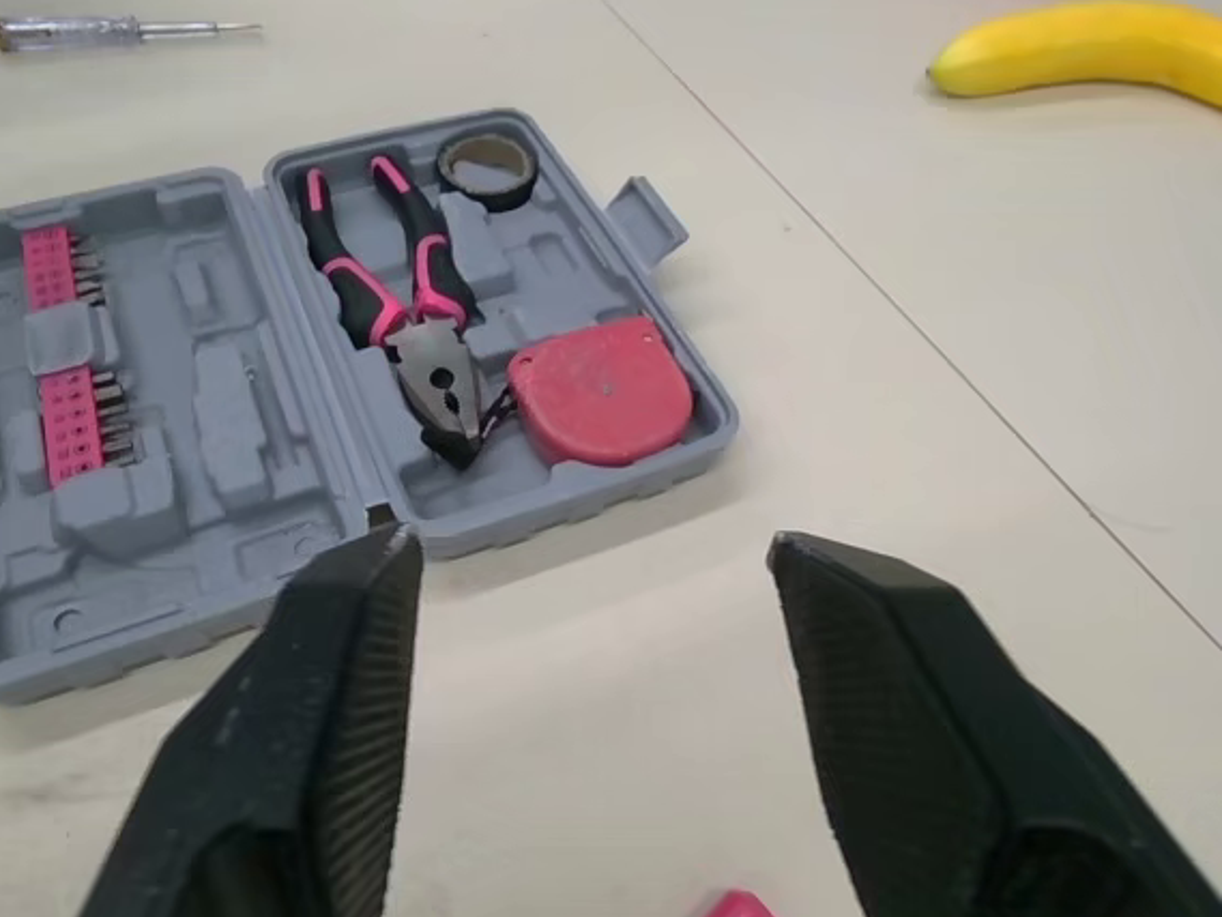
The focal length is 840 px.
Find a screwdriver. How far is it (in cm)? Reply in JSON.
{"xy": [11, 33], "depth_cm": 41.4}
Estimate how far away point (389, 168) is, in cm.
34.3
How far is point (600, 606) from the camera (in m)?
0.261
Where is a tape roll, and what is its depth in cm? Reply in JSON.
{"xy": [488, 168], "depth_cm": 36.0}
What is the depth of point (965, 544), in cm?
28.1
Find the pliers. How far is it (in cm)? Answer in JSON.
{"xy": [422, 333], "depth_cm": 29.9}
